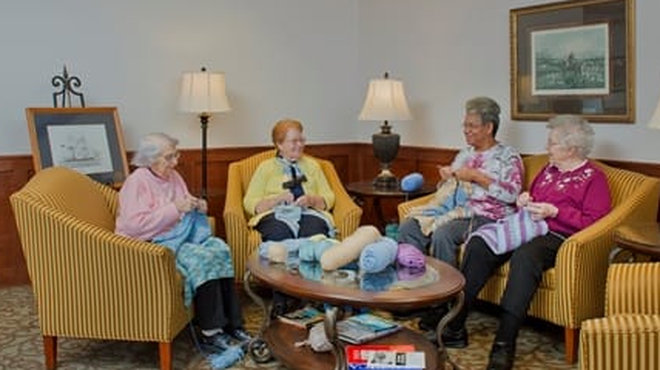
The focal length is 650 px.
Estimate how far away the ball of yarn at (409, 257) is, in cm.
288.3
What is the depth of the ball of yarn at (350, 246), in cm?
283.8
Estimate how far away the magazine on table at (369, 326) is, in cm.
293.2
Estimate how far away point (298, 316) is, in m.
3.31
